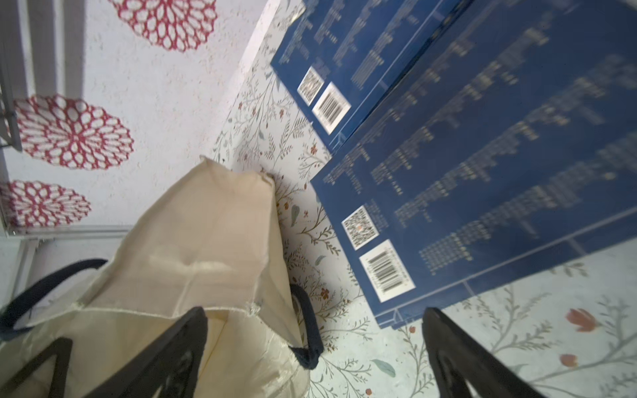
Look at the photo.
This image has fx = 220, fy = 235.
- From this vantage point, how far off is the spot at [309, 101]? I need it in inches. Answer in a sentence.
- Measured from the camera, the spot at [309, 101] is 8.4 in away.
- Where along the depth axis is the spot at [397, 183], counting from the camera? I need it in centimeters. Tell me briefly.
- The depth of the spot at [397, 183] is 17.0 cm.
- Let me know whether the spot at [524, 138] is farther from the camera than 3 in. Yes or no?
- Yes.
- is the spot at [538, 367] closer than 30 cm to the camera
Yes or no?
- Yes.
